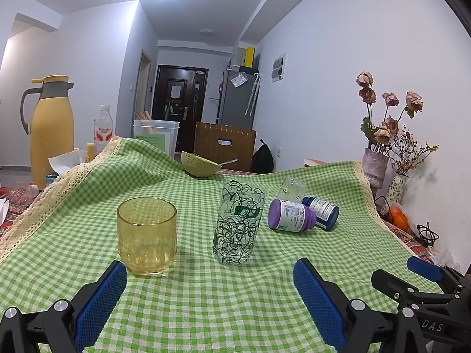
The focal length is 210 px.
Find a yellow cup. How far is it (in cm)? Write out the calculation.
Position in the image: (135, 216)
Endpoints: (117, 236), (176, 236)
Size in the image = 176 − 117 = 59 px
Physical size ≈ 7.3 cm
Depth = focal length × physical size ÷ size in the image = 210 × 7.3 ÷ 59 = 26.0 cm
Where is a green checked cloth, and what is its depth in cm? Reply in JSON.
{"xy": [240, 326], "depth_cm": 19.3}
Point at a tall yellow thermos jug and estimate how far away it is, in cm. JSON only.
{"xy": [50, 131], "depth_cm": 38.4}
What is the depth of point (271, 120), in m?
2.310
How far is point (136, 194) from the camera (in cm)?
49.4
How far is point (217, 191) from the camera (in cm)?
58.2
